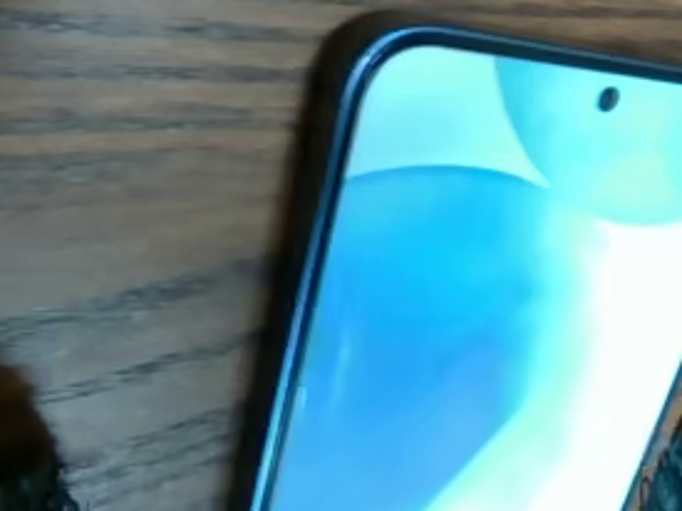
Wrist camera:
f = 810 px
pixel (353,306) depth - 9.9 centimetres
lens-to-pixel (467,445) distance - 12.0 centimetres
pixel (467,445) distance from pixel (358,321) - 3.2 centimetres
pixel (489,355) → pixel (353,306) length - 2.5 centimetres
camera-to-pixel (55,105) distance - 8.1 centimetres
